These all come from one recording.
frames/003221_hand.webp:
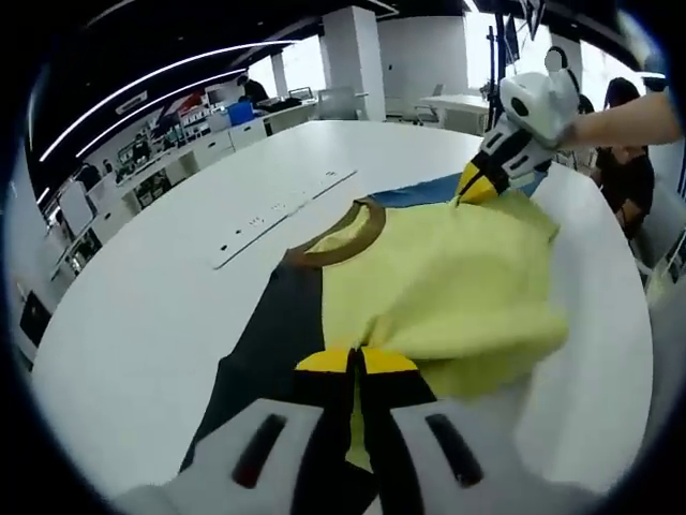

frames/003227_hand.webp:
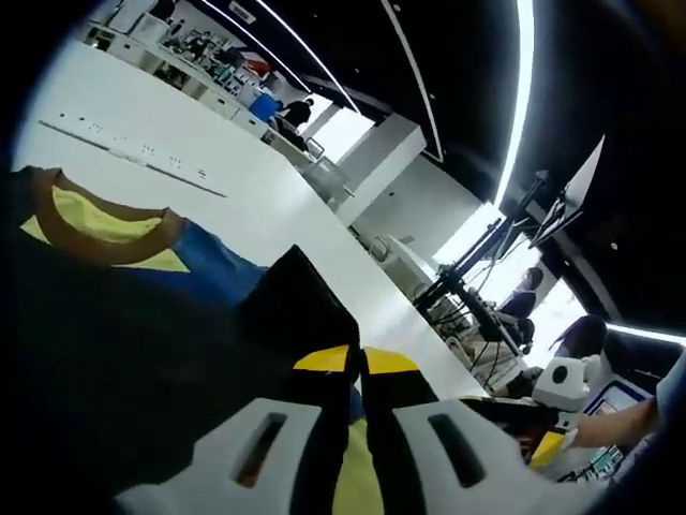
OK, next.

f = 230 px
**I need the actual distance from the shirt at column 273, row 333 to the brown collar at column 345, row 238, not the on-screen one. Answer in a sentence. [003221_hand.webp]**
Going straight from the shirt at column 273, row 333 to the brown collar at column 345, row 238 covers 4.9 inches.

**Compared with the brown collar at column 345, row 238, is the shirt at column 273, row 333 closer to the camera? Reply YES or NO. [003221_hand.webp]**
YES

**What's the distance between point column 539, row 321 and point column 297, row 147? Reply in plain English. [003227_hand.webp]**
Straight-line distance, point column 539, row 321 to point column 297, row 147: 201.3 inches.

